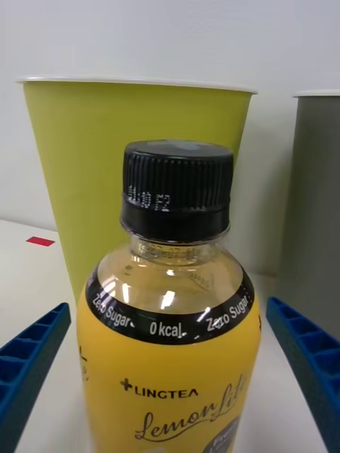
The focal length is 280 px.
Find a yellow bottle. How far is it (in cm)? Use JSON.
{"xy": [170, 337], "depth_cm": 7.1}
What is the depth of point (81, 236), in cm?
23.5
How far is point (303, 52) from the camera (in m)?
0.282
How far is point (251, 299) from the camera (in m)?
0.086
